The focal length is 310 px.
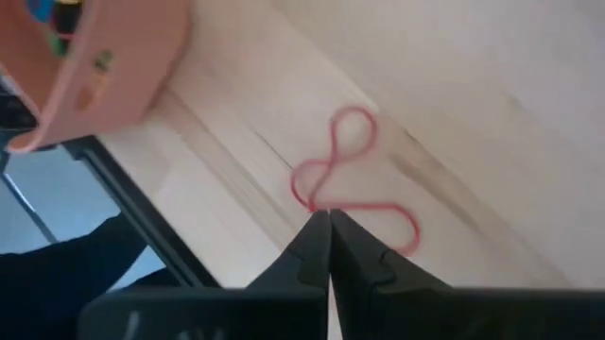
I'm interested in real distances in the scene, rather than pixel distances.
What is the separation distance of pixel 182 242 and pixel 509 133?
242 mm

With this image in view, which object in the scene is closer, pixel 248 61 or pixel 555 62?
pixel 555 62

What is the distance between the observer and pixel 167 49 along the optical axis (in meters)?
0.205

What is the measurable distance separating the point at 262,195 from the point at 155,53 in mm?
116

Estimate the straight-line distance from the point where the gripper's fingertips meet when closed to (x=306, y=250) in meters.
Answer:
0.039

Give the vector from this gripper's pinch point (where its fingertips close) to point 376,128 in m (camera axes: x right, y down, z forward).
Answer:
(0.033, -0.043, 0.068)

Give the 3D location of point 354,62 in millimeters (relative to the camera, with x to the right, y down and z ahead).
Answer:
(30, -62, 176)

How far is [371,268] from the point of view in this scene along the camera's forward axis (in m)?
0.065

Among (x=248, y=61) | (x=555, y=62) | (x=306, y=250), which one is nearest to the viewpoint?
(x=306, y=250)

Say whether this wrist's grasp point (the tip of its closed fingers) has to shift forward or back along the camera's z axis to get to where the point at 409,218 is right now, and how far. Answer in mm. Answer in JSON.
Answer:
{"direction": "forward", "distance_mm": 69}

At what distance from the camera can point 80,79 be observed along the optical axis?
0.164 meters

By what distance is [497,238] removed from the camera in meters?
0.163

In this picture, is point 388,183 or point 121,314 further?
point 388,183

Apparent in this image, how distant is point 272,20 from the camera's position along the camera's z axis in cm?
19.0

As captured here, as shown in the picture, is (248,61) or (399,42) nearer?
(399,42)

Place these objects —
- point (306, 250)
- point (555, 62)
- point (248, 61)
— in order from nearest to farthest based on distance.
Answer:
point (306, 250) → point (555, 62) → point (248, 61)

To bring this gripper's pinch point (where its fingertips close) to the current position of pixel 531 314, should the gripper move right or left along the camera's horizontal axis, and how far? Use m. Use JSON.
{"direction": "right", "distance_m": 0.016}

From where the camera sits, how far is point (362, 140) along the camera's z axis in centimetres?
18.2

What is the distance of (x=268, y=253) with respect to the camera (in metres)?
0.224

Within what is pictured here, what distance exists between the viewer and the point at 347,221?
3.59 inches

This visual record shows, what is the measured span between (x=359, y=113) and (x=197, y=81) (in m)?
0.120

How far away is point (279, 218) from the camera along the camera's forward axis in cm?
21.5

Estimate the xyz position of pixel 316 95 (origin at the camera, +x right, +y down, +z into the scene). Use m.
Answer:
(0.009, -0.046, 0.188)

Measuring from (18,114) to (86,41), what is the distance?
0.517ft

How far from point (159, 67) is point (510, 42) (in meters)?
0.208

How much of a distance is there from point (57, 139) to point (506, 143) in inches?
9.97

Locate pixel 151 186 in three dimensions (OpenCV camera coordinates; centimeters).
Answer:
(-12.6, 1.3, 26.1)
